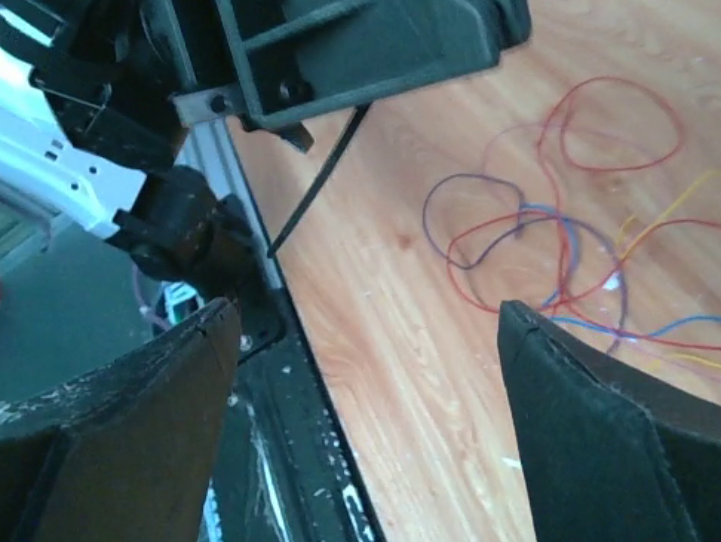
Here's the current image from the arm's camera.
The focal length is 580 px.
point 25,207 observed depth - 734 millimeters
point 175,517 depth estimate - 108 millimeters
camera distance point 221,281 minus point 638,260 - 141 millimeters
